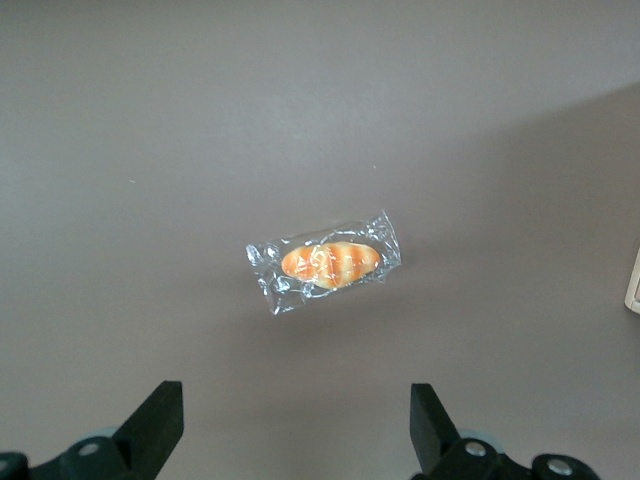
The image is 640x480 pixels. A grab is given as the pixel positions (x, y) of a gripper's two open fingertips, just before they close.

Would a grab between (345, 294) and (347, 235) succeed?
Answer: Yes

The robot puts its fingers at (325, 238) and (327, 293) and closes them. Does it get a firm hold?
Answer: Yes

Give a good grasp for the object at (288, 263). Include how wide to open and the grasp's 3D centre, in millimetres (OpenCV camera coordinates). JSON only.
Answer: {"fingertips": [[330, 234], [333, 296]], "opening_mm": 89, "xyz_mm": [13, 29, 541]}

